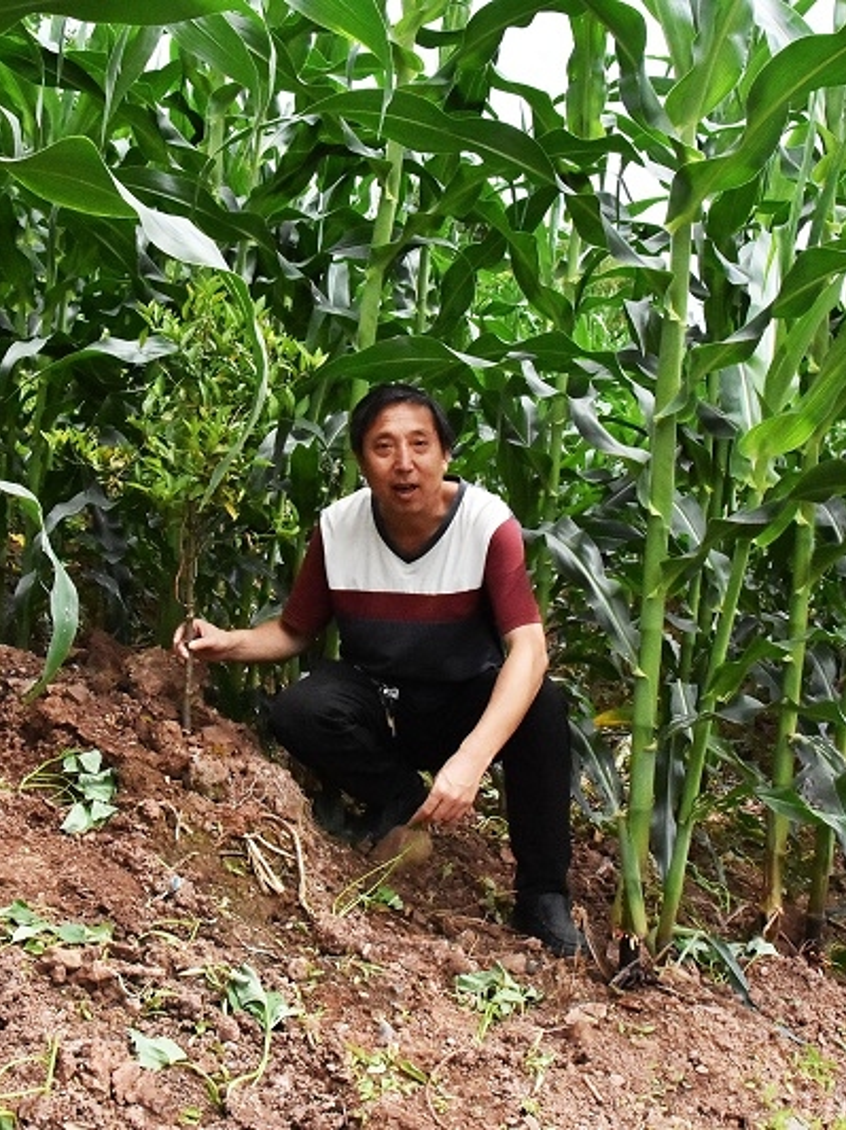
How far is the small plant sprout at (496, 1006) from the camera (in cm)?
241.4
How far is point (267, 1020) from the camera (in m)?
2.119
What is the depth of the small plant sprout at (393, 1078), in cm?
202.5
